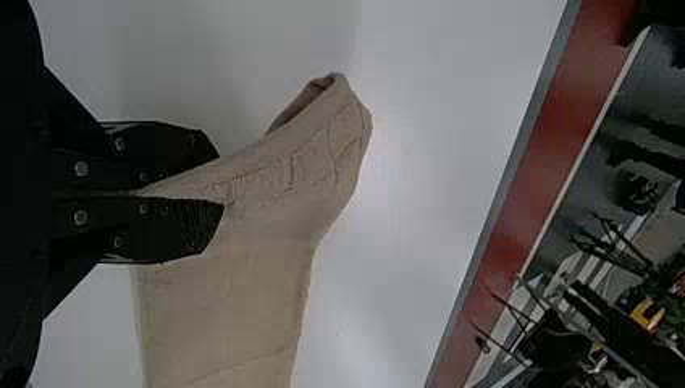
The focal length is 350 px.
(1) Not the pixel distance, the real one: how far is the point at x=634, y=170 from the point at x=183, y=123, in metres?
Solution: 4.43 meters.
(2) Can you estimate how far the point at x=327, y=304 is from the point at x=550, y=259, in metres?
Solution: 3.74 meters.
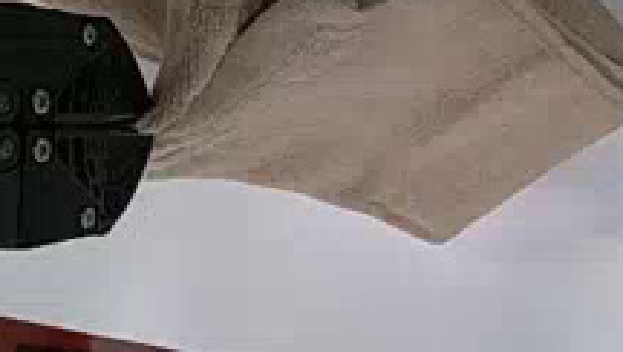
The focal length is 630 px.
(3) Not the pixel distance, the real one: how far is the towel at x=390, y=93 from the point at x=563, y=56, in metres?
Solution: 0.09 meters.
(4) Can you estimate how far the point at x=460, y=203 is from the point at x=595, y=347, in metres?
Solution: 0.38 meters.
